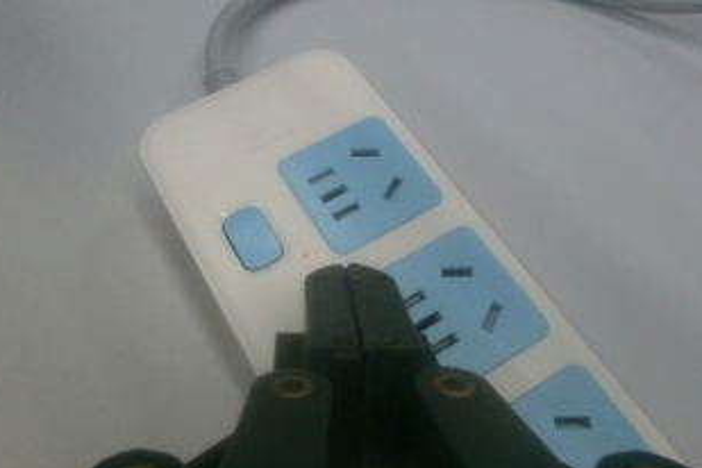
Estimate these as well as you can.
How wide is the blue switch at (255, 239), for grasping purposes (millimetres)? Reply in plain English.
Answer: The blue switch at (255, 239) is roughly 11 millimetres across.
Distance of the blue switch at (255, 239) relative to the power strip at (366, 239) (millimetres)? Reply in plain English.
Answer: The straight-line distance between the power strip at (366, 239) and the blue switch at (255, 239) is 29 millimetres.
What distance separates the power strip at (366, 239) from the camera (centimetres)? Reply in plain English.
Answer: The estimated depth of the power strip at (366, 239) from the camera is 12.7 centimetres.
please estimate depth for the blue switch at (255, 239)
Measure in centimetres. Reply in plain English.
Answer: The blue switch at (255, 239) sits 12.8 centimetres from the camera.
